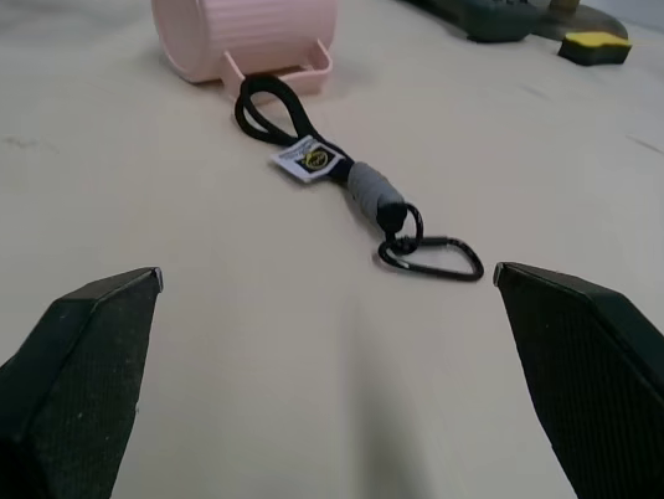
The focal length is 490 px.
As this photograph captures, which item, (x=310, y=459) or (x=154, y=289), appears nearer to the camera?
(x=154, y=289)

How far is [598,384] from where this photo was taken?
0.070 metres

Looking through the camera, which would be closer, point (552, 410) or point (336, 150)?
point (552, 410)

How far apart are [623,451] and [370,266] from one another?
0.439 ft

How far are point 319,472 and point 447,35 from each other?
1.522ft

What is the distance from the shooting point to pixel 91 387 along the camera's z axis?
66 millimetres

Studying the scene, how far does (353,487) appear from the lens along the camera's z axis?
0.126 m

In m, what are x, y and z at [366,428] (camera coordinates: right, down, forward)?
(0.010, 0.051, 0.139)

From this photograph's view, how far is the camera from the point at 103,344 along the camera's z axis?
0.071 meters

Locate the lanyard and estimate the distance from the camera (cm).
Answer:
[349,179], 22.8 cm

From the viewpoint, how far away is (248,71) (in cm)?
29.3

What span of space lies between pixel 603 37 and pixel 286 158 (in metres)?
0.410

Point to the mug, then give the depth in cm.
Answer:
[246, 15], 27.4 cm

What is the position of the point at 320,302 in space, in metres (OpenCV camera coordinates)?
(-0.004, 0.019, 0.175)

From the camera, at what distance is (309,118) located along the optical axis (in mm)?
294

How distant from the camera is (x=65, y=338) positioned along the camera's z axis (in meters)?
0.064

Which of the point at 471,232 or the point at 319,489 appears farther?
the point at 471,232

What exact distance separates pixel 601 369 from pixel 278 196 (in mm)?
172

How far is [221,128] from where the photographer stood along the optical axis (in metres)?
0.269
